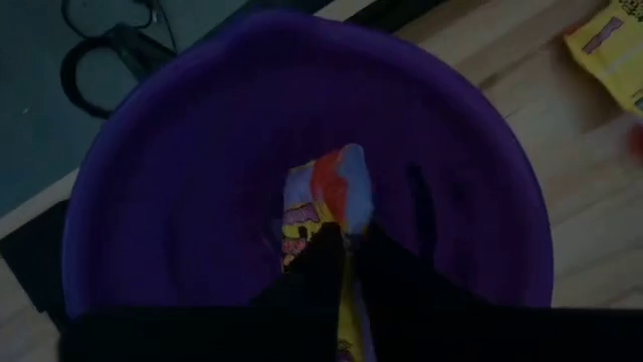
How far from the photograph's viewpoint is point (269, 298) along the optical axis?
60 mm

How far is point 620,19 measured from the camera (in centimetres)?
20.8

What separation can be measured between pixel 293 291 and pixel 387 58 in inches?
3.02

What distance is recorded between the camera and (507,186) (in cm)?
11.0

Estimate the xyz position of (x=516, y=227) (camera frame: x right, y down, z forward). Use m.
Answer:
(0.067, 0.015, 0.112)

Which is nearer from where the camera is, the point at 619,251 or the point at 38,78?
the point at 619,251

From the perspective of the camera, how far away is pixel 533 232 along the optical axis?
4.19 inches

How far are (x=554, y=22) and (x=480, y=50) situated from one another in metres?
0.053

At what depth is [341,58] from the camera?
108 mm

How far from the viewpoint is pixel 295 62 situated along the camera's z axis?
0.362 feet

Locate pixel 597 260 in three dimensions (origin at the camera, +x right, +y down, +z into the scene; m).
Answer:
(0.198, 0.056, 0.233)

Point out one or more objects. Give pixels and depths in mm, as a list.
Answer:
- yellow packet (327,196): 109 mm

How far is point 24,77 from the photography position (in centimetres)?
109.0

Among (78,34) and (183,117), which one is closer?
(183,117)

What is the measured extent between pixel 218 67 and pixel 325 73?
0.036m

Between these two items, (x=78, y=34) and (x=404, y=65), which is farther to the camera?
(x=78, y=34)

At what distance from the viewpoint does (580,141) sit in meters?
0.228

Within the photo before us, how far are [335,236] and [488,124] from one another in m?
0.060
